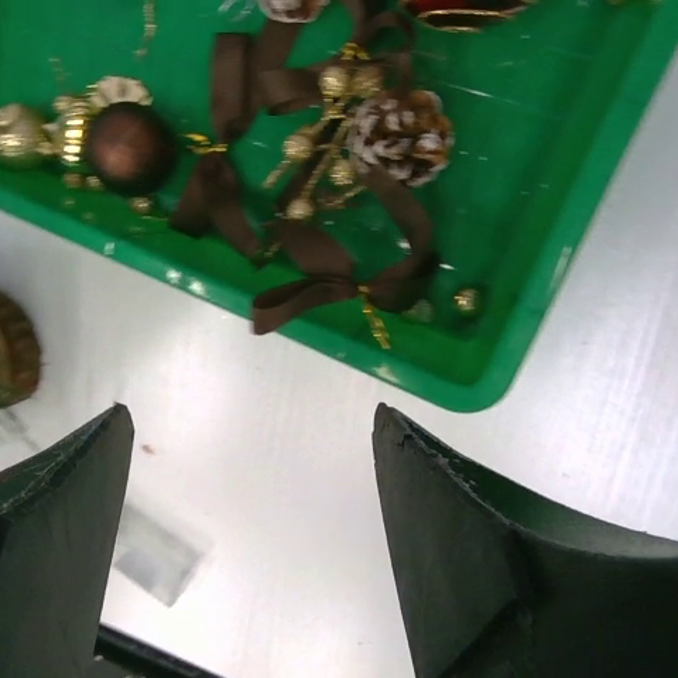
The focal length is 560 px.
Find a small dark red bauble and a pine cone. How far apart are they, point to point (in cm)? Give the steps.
Small dark red bauble: pixel (130, 144), depth ≈ 27.5 cm
Pine cone: pixel (400, 134), depth ≈ 22.7 cm
Offset in the image plane ≈ 12.4 cm
Depth offset = 27.5 - 22.7 = 4.8 cm
Total distance = √(offset in the image plane² + depth offset²) = √(12.4² + 4.8²) = 13.3 cm
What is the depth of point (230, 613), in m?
0.36
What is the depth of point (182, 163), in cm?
30.5
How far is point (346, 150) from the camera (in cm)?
25.8
